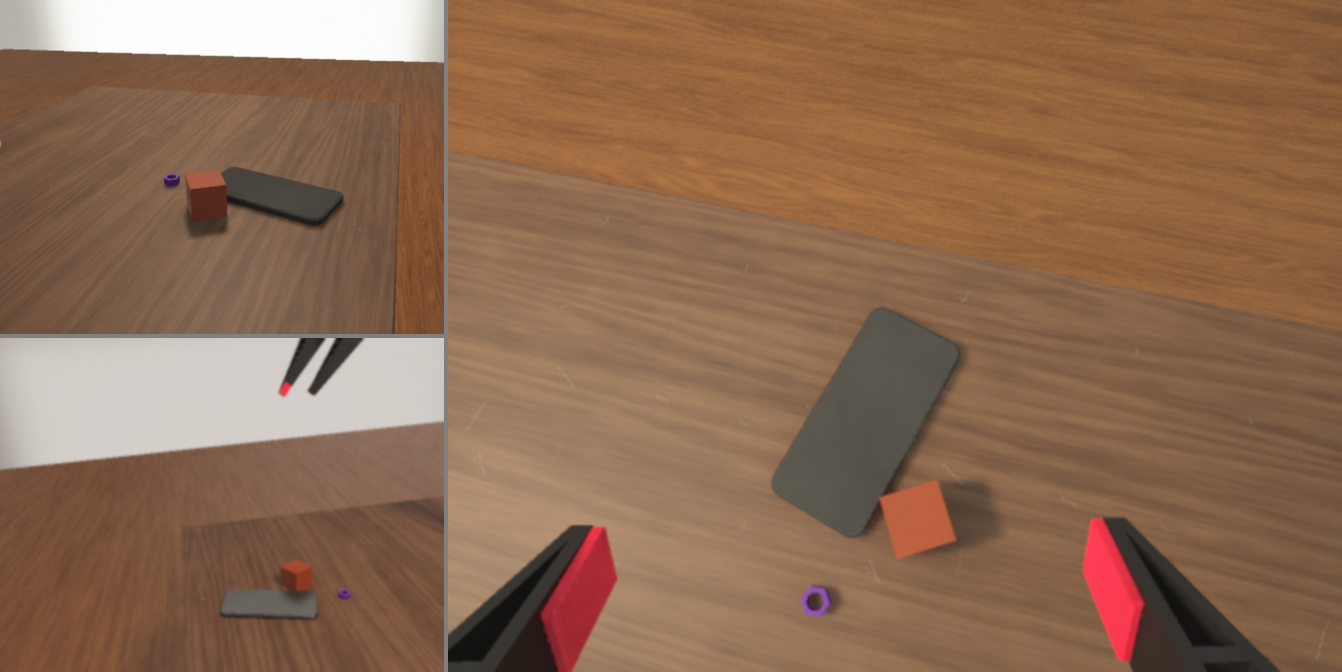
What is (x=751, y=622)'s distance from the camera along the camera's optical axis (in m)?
0.39

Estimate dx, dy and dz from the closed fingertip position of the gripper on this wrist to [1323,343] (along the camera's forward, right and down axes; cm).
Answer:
(31.2, 29.3, -3.0)

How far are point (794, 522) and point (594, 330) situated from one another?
0.20 meters

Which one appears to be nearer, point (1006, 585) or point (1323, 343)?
point (1006, 585)

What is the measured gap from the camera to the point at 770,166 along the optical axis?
1342 mm

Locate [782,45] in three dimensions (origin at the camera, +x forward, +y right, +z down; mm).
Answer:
(1435, -259, -668)

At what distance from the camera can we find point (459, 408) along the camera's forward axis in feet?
1.46

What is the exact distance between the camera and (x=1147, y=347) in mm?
423

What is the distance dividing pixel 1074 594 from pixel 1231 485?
4.77 inches

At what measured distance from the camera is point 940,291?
0.45 meters

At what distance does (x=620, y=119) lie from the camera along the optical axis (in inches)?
55.29

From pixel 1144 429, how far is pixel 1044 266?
86.0 cm

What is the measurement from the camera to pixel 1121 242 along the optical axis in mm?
1238

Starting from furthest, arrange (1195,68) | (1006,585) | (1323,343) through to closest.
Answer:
1. (1195,68)
2. (1323,343)
3. (1006,585)

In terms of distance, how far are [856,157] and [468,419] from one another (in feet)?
3.34

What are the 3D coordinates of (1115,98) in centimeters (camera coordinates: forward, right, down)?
(133.4, 47.2, -50.5)

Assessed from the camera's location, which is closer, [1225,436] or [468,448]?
[1225,436]

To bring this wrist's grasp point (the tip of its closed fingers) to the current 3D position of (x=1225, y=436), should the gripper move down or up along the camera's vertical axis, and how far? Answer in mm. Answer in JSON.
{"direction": "down", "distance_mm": 30}

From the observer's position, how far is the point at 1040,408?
1.364 ft

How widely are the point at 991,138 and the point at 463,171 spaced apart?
40.63 inches

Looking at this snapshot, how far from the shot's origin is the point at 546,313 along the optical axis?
460mm

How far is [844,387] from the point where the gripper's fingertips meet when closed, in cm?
31.8

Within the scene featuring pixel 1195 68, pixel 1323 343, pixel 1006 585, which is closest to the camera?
pixel 1006 585

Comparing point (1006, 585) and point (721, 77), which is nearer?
point (1006, 585)

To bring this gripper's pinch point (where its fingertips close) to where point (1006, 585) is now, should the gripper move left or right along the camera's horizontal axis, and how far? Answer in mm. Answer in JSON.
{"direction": "right", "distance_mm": 76}

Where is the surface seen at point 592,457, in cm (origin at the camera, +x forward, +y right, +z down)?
(42.7, -20.7, 8.3)

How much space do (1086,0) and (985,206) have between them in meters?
0.57
